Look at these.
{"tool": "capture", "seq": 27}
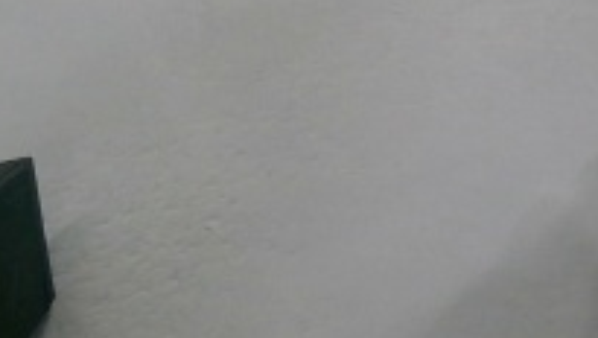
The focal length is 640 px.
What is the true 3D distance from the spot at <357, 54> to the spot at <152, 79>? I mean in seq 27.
3.8 cm
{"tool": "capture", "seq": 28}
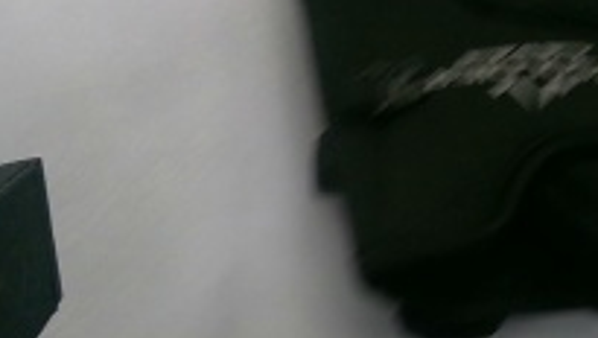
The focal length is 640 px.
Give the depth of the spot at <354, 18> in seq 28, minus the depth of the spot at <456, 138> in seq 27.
3.6 cm
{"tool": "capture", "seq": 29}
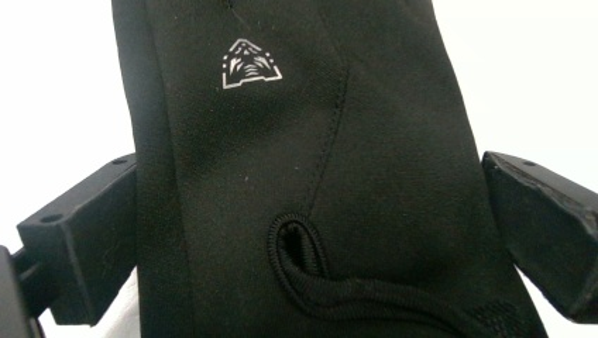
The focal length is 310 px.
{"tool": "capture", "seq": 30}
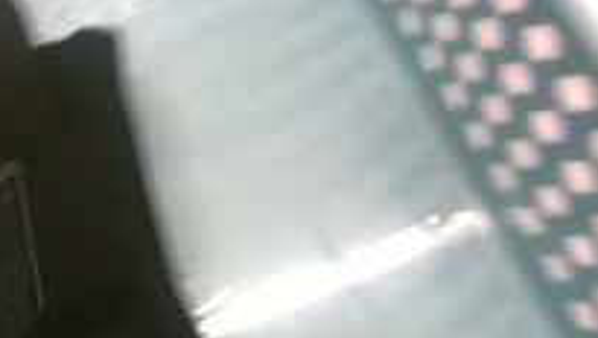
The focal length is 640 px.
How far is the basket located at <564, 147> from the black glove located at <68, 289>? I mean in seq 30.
13.0 cm
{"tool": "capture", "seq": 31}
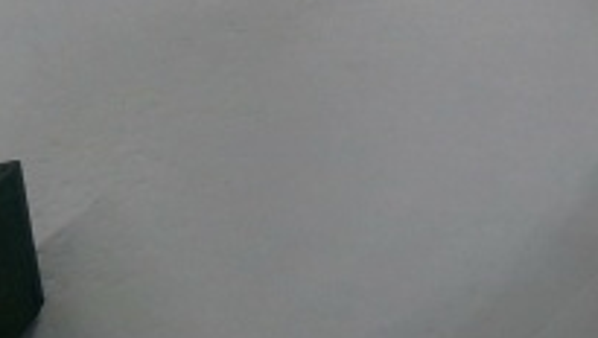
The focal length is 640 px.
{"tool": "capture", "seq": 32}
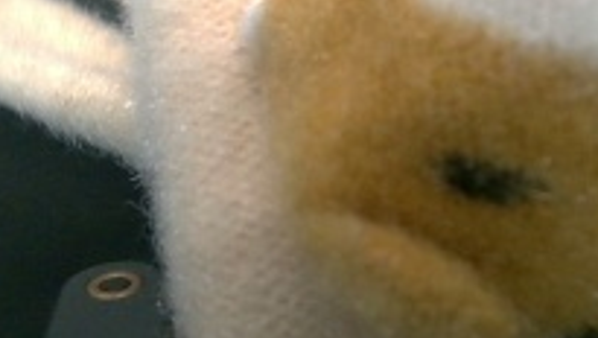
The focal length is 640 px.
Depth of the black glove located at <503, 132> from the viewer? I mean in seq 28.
12.4 cm
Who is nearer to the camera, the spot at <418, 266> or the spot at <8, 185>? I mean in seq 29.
The spot at <418, 266>
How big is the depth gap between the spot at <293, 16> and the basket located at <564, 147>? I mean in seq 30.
7.2 cm
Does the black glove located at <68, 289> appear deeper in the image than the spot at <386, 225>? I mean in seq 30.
No
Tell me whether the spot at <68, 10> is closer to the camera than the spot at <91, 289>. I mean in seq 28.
No
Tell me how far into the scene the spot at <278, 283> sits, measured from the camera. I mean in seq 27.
9.8 cm
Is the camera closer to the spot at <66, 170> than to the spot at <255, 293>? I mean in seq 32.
No
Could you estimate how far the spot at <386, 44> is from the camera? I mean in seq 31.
12.0 cm
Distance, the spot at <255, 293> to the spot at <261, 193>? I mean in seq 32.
1.0 cm
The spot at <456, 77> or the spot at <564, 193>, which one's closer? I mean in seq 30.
The spot at <564, 193>
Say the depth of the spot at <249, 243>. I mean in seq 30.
19.2 cm
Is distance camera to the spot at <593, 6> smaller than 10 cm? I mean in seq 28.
No
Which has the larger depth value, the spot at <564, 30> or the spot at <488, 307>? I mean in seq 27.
The spot at <564, 30>
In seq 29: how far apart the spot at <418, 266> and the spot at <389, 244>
1.0 cm
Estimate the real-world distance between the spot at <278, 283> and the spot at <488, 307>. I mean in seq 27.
3.3 cm
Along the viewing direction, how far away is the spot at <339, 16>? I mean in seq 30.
22.8 cm
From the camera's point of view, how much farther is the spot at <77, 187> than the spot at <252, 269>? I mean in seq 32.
4.0 cm
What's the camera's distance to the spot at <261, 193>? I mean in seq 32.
6.6 cm
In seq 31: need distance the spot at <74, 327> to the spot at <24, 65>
5.0 cm
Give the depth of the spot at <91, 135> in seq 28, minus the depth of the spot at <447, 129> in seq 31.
4.5 cm
